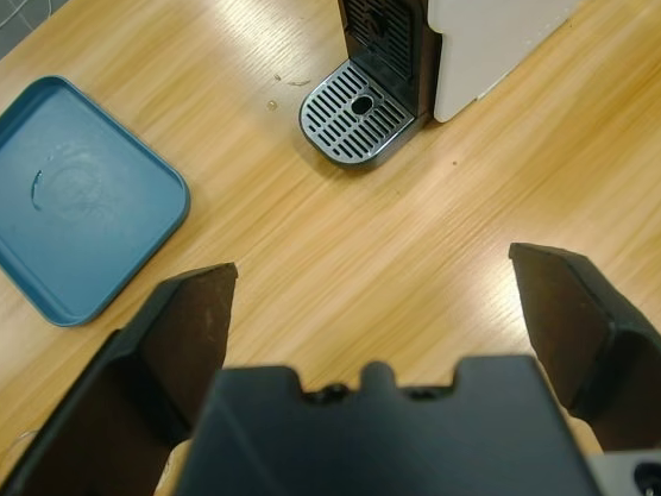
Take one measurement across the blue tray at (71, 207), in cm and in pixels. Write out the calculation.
True size ≈ 17.2 cm
Edge pixels: (3, 268), (125, 130)
Apparent size = √((125 − 3)² + (268 − 130)²) = 184 px
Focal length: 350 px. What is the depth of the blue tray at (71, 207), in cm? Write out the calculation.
Depth = focal length × true size / apparent size = 350 × 17.2 / 184 = 32.7 cm
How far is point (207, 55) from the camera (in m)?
0.349
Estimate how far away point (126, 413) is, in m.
0.073
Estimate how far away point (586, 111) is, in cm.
30.8
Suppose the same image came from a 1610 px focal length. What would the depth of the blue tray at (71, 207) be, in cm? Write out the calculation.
Depth = focal length × true size / apparent size = 1610 × 17.2 / 184 = 150.5 cm
